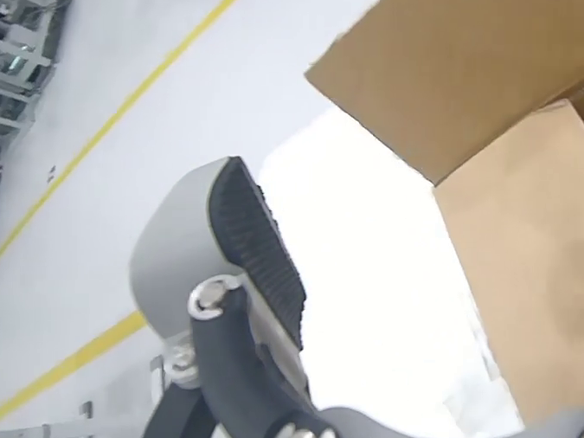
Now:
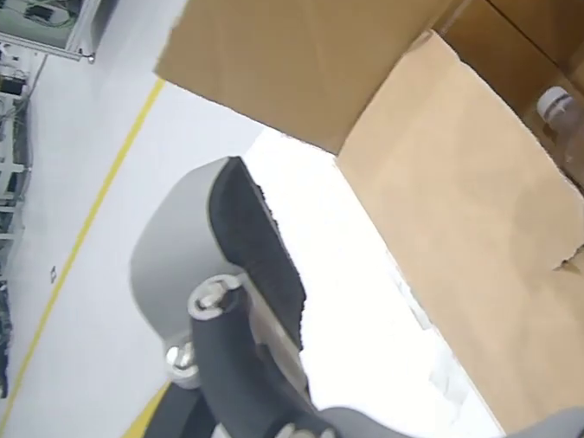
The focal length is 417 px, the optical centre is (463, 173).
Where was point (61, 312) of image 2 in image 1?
[50, 213]
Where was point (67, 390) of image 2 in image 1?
[34, 290]
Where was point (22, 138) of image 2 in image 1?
[56, 34]
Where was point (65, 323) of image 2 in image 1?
[51, 224]
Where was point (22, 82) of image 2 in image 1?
out of view
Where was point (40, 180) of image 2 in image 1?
[62, 79]
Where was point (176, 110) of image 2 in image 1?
[219, 51]
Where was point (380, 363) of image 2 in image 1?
[398, 374]
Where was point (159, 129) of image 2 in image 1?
[196, 64]
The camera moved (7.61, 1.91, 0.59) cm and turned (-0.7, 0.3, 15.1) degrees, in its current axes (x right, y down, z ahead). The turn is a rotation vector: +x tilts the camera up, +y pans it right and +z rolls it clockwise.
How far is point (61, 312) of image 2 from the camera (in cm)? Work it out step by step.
Same point in image 1: (50, 213)
Lens distortion: too large to triangulate
Depth by eye ~ 271.5 cm
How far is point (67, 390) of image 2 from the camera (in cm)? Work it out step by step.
Same point in image 1: (34, 290)
Lens distortion: too large to triangulate
Depth by eye ~ 253.3 cm
